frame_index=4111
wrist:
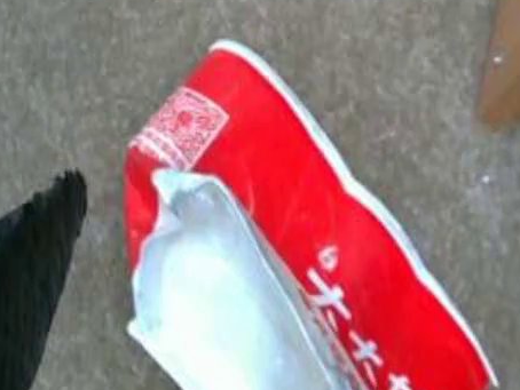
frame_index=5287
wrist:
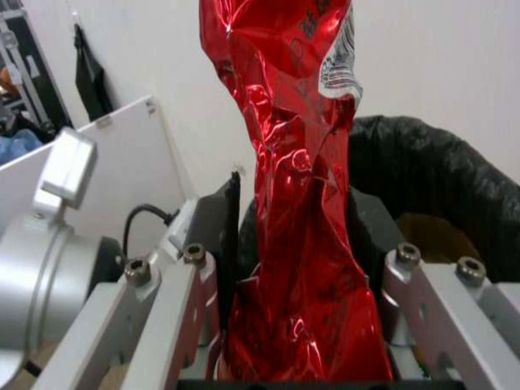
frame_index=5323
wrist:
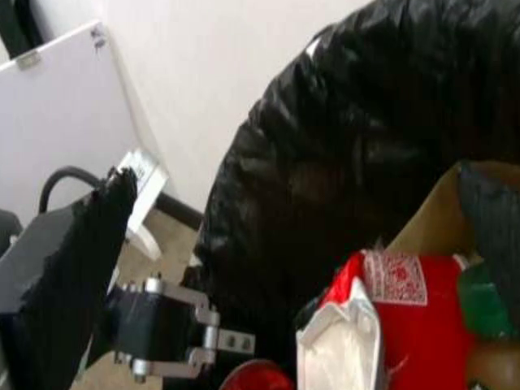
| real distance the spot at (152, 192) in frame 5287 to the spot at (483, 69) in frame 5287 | 940 mm. |
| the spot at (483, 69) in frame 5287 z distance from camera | 372 mm. |
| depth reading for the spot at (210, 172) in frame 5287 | 936 mm. |
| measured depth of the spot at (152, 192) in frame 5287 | 1004 mm. |
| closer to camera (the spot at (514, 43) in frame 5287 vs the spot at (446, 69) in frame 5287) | The spot at (514, 43) in frame 5287. |
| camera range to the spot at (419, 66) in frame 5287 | 419 mm. |
